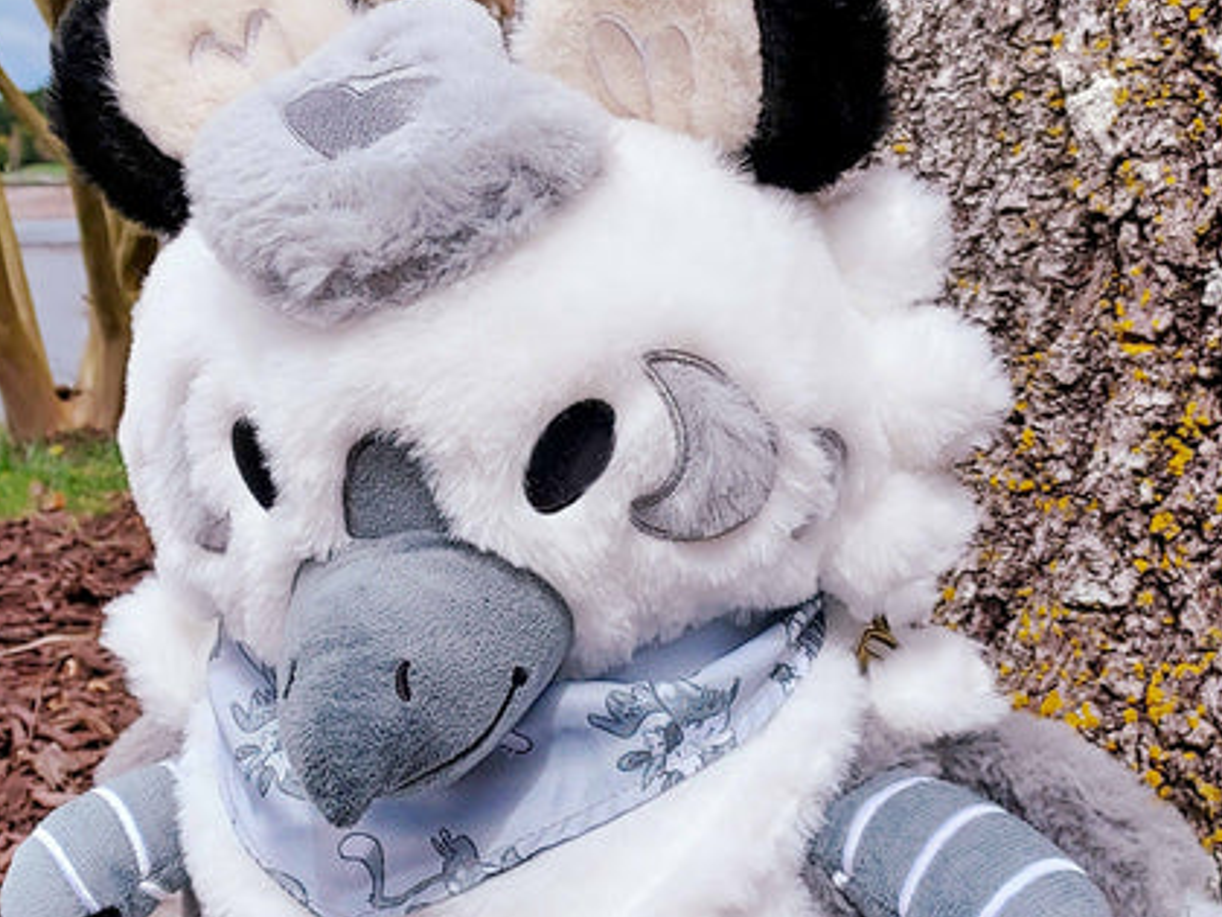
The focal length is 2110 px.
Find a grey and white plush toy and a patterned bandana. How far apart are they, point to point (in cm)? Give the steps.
Grey and white plush toy: at (594, 868), depth ≈ 42.7 cm
Patterned bandana: at (522, 772), depth ≈ 43.2 cm
Offset in the image plane ≈ 2.3 cm
Depth offset = 43.2 − 42.7 = 0.5 cm
Straight-line distance = √(offset in the image plane² + depth offset²) = √(2.3² + 0.5²) = 2.4 cm
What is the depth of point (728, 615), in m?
0.447
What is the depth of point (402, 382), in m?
0.411
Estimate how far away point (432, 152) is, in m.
0.407
